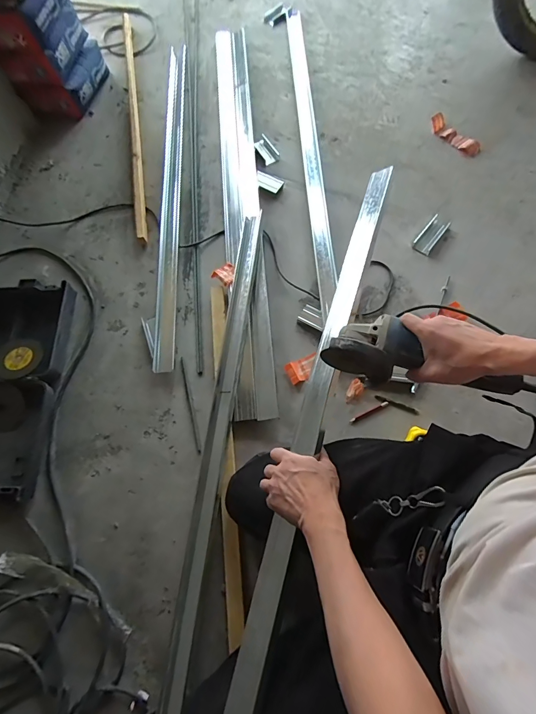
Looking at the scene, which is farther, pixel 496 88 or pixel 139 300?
pixel 496 88

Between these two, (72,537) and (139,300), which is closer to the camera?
(72,537)

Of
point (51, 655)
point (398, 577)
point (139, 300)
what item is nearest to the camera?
point (398, 577)

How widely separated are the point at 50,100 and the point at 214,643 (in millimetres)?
1481

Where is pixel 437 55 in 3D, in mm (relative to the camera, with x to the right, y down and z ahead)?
(564, -1003, 1179)

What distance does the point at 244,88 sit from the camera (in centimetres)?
113.3

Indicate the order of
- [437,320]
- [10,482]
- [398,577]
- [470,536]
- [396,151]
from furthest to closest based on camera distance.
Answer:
[396,151]
[10,482]
[437,320]
[398,577]
[470,536]

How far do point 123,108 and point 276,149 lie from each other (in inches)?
20.60

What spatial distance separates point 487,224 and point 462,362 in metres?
0.694

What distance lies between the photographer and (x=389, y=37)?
1232mm

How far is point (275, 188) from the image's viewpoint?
102.0 centimetres

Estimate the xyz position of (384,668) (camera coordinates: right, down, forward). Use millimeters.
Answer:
(103, 272, 308)

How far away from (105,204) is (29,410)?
0.605 metres

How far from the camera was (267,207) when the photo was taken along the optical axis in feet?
3.260

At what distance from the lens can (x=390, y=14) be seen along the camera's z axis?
50.34 inches

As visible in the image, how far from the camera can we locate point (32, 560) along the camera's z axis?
27.69 inches

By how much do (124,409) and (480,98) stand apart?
139.4cm

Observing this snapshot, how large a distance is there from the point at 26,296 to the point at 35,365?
0.170 metres

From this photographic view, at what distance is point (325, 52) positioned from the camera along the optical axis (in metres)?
1.213

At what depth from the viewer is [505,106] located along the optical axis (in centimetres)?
108.3

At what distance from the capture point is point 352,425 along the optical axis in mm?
785

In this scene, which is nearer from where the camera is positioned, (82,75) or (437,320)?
(437,320)

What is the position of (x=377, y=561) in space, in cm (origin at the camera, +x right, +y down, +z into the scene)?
(13.3, 24.8, 42.7)
